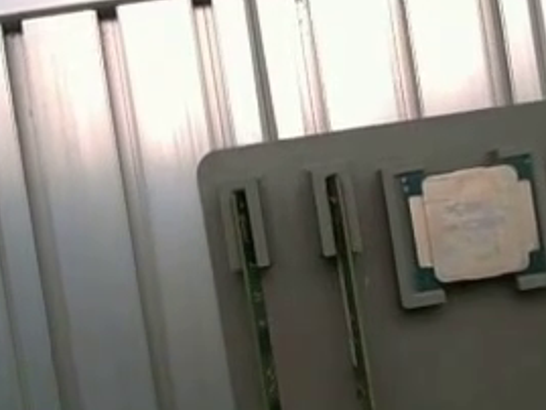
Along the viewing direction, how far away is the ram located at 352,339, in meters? 0.315 m
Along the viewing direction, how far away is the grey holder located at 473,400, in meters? 0.323 m
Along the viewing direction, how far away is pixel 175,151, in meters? 0.338 m
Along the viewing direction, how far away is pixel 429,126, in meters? 0.331 m
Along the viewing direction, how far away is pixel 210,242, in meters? 0.332 m
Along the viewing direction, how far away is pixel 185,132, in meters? 0.339 m
